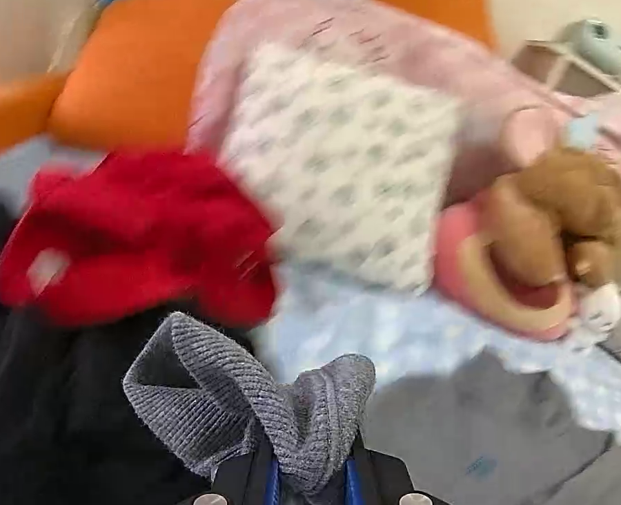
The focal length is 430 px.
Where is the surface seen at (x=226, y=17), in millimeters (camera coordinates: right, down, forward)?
(-164, -484, 758)

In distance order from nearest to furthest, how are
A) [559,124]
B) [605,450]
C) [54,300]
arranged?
[54,300] < [605,450] < [559,124]

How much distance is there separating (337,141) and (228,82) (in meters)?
0.252

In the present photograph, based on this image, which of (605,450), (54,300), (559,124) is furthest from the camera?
(559,124)

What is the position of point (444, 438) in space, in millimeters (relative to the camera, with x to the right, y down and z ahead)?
(152, 203, 424)

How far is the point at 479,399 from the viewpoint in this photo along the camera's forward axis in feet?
1.580

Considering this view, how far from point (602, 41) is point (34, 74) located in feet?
5.069

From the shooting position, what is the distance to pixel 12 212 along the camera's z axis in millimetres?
446

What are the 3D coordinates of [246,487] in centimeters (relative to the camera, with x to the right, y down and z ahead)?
(-1.4, 5.0, 8.0)

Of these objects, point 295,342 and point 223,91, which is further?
point 223,91

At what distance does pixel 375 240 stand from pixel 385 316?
0.412 feet

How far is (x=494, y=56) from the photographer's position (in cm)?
80.4

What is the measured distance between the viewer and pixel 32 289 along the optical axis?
1.090 ft

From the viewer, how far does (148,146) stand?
0.757 metres

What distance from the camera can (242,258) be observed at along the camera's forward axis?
0.524 meters

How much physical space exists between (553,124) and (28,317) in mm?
855

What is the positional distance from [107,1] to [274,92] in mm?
681

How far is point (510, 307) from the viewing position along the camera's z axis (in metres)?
0.681

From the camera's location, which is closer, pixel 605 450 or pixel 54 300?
pixel 54 300

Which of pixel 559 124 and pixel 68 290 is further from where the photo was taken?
pixel 559 124

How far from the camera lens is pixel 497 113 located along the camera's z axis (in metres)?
0.761

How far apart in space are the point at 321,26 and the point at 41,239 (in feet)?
2.172

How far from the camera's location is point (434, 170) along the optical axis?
27.88 inches
